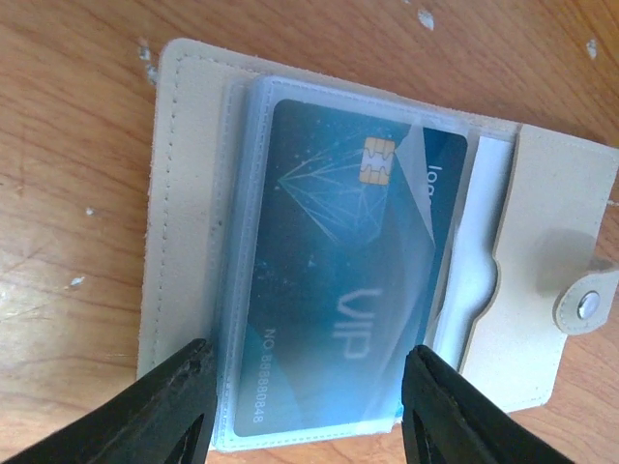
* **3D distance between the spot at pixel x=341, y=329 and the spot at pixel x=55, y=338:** 2.7 inches
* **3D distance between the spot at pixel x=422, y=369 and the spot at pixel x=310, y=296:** 1.2 inches
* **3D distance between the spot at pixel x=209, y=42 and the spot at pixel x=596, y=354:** 8.0 inches
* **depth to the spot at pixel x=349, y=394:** 4.2 inches
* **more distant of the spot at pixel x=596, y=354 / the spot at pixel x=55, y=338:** The spot at pixel x=596, y=354
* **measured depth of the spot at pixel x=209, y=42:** 3.4 inches
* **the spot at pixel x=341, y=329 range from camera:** 3.9 inches
